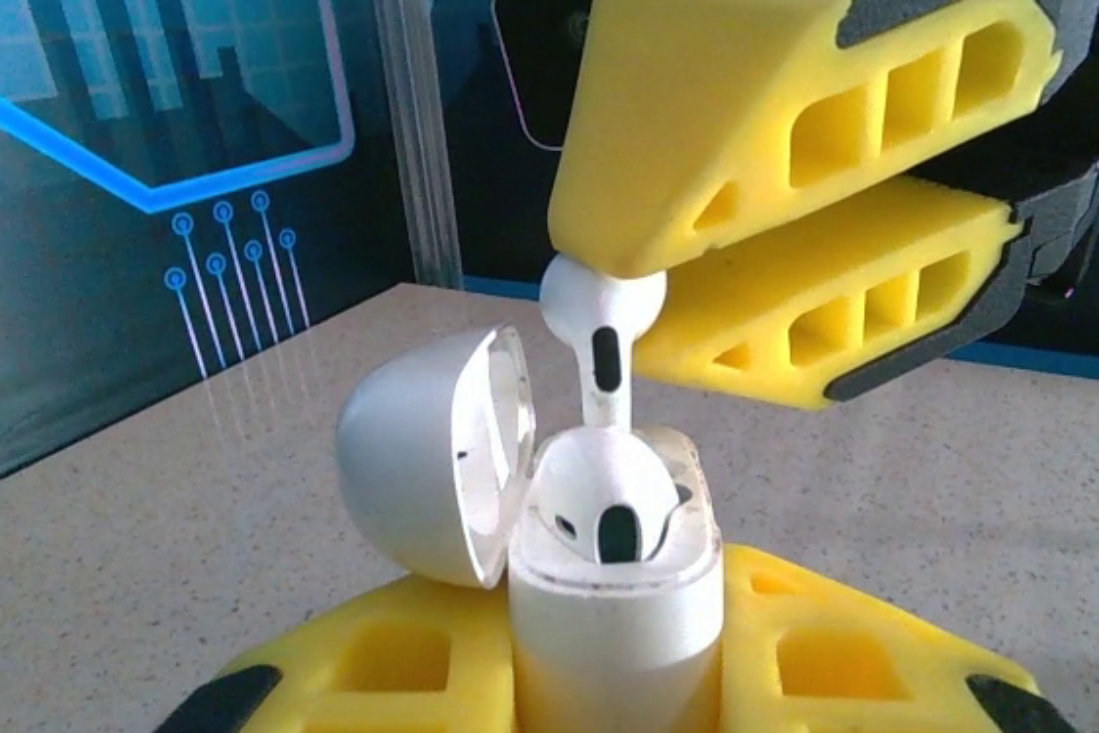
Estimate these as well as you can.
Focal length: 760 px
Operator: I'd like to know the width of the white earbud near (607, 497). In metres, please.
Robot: Probably around 0.014 metres.
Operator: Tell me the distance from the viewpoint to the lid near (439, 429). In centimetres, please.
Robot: 6.5 centimetres from the camera.
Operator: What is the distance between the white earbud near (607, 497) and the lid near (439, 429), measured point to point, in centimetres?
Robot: Close to 1.6 centimetres.
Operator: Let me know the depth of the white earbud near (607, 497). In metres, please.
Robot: The camera is 0.067 metres from the white earbud near (607, 497).
